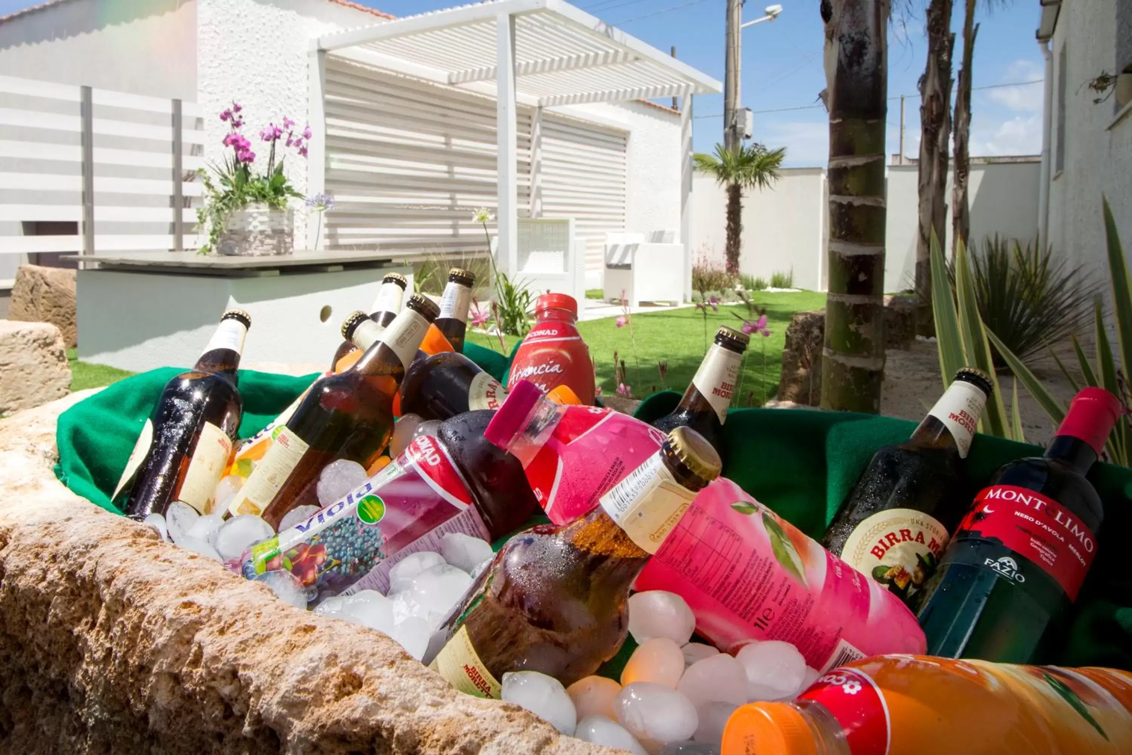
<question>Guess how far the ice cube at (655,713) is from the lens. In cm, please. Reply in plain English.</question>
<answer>I'd estimate 59.6 cm.</answer>
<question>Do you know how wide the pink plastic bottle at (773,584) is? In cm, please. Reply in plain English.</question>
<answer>Around 8.2 cm, I'd say.</answer>
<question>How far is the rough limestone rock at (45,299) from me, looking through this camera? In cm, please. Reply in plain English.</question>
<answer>About 438.6 cm.</answer>
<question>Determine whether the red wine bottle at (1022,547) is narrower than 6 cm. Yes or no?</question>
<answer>No</answer>
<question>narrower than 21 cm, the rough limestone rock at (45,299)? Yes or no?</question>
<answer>No</answer>
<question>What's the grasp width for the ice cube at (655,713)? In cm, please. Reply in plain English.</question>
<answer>Around 2.9 cm, I'd say.</answer>
